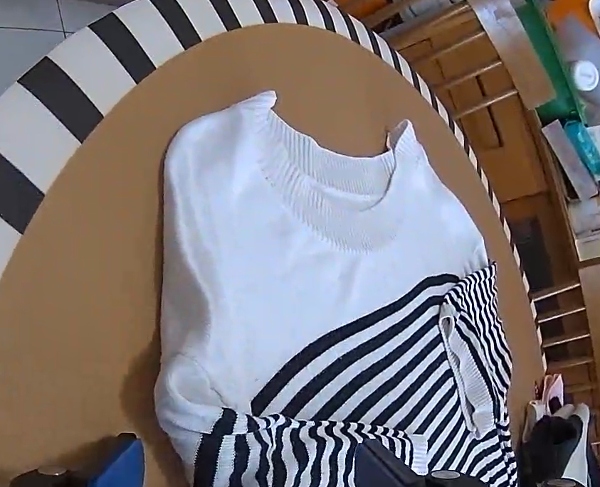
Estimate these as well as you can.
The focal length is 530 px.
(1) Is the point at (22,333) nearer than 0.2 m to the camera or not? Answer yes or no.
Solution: yes
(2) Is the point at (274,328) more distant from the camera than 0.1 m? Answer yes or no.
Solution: yes
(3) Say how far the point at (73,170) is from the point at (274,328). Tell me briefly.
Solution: It comes to 0.114 m.
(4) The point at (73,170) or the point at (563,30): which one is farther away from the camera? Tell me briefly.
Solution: The point at (563,30), I'd say.
